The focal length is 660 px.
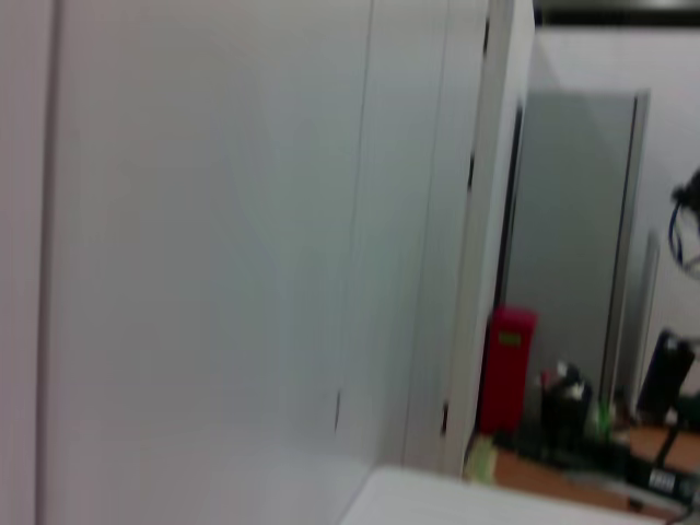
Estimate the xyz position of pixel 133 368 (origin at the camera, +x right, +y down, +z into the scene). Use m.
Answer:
(-0.096, 0.047, 0.309)

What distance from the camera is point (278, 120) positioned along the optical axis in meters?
0.45

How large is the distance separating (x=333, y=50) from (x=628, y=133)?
253.2 centimetres

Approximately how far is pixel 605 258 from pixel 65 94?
8.919 feet

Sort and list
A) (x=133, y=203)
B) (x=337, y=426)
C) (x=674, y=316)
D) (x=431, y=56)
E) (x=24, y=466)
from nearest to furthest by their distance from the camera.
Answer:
(x=24, y=466) < (x=133, y=203) < (x=337, y=426) < (x=431, y=56) < (x=674, y=316)

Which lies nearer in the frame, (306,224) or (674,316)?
(306,224)

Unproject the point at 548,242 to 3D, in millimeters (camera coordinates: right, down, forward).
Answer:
(859, -97, 2792)

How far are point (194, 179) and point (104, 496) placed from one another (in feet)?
0.52

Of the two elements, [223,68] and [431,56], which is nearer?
[223,68]

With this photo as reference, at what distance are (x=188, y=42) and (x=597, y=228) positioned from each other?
2.65 metres

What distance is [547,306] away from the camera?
2756 millimetres

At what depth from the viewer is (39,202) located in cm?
24.6

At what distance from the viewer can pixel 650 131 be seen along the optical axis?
282.1 centimetres

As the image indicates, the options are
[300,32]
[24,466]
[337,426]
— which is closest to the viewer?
[24,466]

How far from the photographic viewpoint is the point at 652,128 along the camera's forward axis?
281.6 centimetres

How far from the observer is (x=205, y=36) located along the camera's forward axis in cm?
34.9

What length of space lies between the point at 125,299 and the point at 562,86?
2965 millimetres

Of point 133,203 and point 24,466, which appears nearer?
point 24,466

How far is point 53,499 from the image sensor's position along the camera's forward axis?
265 millimetres

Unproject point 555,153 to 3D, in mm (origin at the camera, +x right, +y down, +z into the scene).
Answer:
(896, -472, 2831)

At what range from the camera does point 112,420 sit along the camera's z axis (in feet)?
0.97

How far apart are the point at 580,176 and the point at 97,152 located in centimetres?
275.3

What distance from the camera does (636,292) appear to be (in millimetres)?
2742
